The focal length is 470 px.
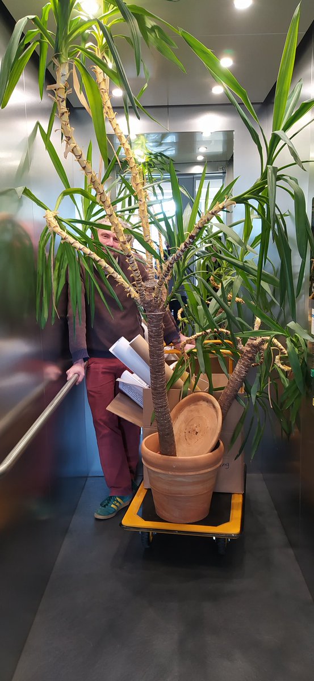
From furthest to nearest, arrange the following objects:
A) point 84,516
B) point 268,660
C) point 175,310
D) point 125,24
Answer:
point 175,310
point 84,516
point 125,24
point 268,660

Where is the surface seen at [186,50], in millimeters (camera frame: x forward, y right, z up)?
(2131, 134, 1317)

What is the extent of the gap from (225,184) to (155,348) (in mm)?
1637

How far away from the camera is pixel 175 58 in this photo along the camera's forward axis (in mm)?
1280

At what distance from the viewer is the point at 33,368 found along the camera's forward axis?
1.84 m

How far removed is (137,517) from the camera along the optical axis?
1964 millimetres

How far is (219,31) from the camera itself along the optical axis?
1.99 meters

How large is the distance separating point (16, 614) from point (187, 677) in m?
0.59

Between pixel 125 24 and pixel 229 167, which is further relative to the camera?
pixel 229 167

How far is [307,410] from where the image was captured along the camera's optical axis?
1.88 meters

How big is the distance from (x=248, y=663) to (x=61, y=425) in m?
1.27

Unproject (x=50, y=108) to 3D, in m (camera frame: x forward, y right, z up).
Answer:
(2.13, -0.48, 1.05)

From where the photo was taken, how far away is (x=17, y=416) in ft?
5.28

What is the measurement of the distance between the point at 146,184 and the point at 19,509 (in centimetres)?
179

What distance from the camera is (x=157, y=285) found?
145 cm

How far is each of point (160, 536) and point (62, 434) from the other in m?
0.69

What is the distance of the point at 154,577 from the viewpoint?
6.46 ft

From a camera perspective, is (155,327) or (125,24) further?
(125,24)

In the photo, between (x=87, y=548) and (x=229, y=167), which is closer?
(x=87, y=548)

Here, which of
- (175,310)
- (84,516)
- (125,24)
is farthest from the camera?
(175,310)

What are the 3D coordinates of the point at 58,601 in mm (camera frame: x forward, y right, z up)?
(1852, -388, -1030)

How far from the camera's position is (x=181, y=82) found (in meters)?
2.44

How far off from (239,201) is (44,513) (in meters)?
1.47
